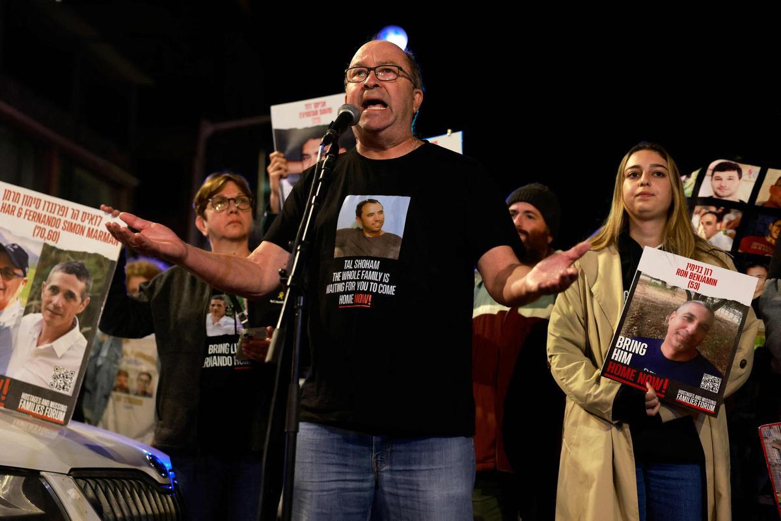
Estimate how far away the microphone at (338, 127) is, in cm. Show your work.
Edge pixels: (352, 104), (328, 145)
Actual size across the line of sight ≈ 14.4 cm
Apparent size = sqrt((352 - 328)^2 + (145 - 104)^2) = 48 px
Focal length ≈ 730 px
Depth = focal length * actual size / apparent size = 730 * 14.4 / 48 = 219.0 cm
